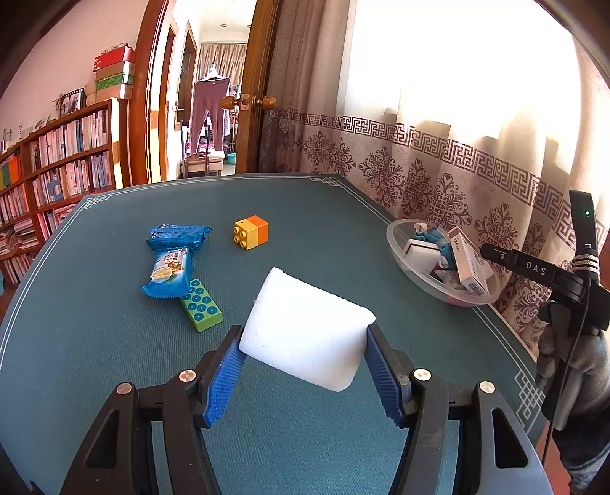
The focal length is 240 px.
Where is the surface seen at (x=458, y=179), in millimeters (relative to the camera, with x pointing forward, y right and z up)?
(357, 290, 167)

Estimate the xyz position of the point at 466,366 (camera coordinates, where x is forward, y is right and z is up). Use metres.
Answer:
(0.211, 0.188, -0.116)

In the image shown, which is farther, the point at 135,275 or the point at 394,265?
the point at 394,265

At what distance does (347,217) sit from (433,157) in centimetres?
25.5

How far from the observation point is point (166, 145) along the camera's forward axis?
78.30 inches

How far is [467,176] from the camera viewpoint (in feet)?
1.137

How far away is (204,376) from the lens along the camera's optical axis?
7.2cm

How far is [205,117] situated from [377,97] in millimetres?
2373

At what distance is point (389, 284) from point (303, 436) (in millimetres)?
229

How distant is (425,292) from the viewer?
12.11 inches

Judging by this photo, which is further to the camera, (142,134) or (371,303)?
(142,134)

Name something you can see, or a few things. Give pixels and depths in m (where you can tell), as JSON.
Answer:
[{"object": "green table mat", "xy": [114, 343], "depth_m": 0.172}, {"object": "yellow-orange brick", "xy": [252, 231], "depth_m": 0.315}, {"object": "bowl", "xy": [404, 263], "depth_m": 0.299}, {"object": "open doorway", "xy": [210, 114], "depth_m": 2.050}, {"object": "green brick", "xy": [201, 305], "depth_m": 0.215}, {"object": "bookshelf", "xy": [57, 164]}]

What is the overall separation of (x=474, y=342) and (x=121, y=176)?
159.9 cm

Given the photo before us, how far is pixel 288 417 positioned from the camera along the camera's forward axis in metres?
0.159

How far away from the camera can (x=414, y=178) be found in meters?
0.505

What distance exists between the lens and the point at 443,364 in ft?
0.700

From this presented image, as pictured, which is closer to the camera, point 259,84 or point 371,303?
point 371,303

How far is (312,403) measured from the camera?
171 mm
